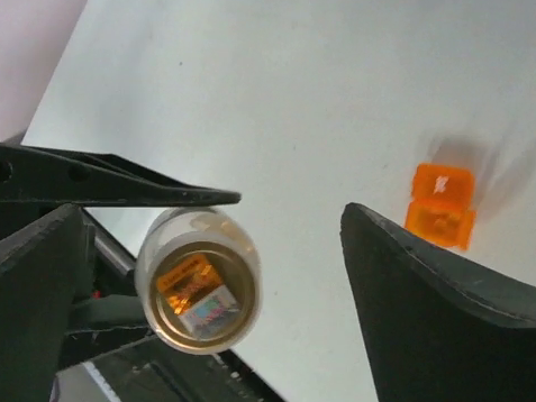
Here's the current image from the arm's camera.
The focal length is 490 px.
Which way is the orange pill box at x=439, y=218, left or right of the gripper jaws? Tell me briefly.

Right, I think.

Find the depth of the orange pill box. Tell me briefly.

About 356 millimetres from the camera.

